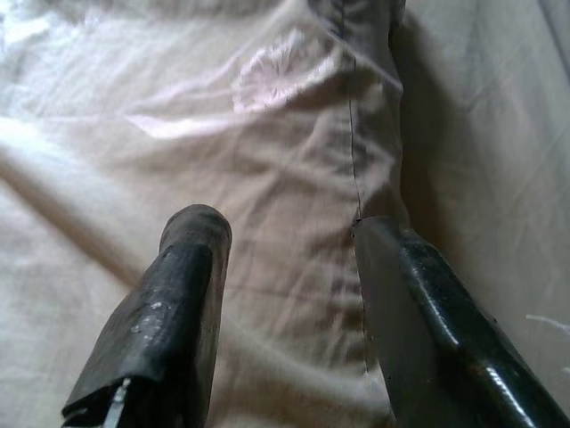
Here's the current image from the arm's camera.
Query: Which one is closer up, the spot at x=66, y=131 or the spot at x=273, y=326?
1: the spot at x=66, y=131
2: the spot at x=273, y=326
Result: 2
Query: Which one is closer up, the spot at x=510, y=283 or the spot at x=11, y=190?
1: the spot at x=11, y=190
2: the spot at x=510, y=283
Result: 1
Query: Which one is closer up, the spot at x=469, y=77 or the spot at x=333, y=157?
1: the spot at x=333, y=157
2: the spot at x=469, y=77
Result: 1
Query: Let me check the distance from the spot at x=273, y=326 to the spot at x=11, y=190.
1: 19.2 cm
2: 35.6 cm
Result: 1
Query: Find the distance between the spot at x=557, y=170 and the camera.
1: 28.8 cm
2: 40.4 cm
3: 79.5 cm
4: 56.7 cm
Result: 1
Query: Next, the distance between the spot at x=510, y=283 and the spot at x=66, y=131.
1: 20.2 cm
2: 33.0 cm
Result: 2
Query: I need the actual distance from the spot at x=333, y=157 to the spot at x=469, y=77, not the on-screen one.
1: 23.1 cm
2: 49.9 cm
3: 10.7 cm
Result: 1
